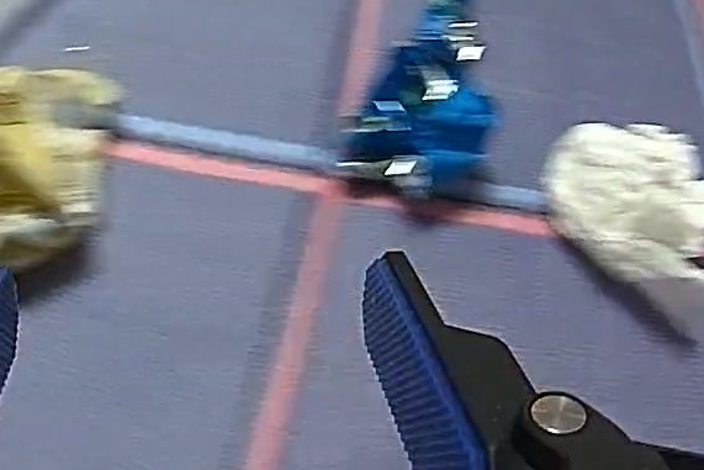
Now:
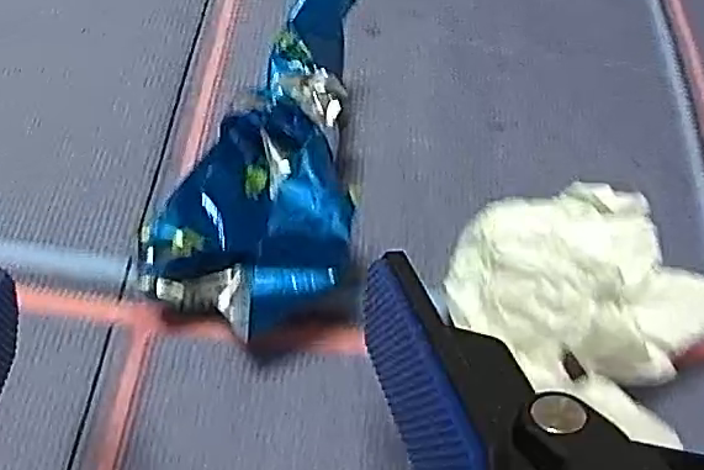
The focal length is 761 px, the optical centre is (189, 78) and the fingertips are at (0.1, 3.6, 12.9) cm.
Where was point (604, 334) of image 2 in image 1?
[663, 210]
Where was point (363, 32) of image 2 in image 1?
[480, 11]
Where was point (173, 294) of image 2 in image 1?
[357, 171]
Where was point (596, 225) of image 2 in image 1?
[655, 144]
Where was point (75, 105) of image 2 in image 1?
[260, 40]
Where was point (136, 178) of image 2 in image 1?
[311, 95]
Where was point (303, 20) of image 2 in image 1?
out of view
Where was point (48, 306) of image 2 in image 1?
[254, 179]
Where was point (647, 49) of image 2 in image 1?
[685, 49]
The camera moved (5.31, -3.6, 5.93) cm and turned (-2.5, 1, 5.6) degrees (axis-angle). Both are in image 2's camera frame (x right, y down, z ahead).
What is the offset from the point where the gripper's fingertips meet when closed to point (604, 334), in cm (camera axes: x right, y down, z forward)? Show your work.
Same point in image 1: (663, 210)
Lens distortion: too large to triangulate
Estimated depth ≈ 13.5 cm
Right of the camera ≈ 8.7 cm
Down from the camera ≈ 5.3 cm
Offset = (right, down, depth) − fingertips = (8.7, 5.3, 13.5) − (0.1, 3.6, 12.9) = (8.6, 1.7, 0.6) cm
Between the fingers? no
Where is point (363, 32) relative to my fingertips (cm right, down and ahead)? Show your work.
Same point in image 1: (480, 11)
Lens distortion: too large to triangulate
Estimated depth ≈ 23.3 cm
Right of the camera = (x − centre x) × depth / focal length = (363 − 189) × 23.3 / 761 = 5.3 cm
Down from the camera = (y − centre y) × depth / focal length = (32 − 78) × 23.3 / 761 = -1.4 cm
Offset = (right, down, depth) − fingertips = (5.3, -1.4, 23.3) − (0.1, 3.6, 12.9) = (5.2, -5.0, 10.4) cm
Between the fingers? no
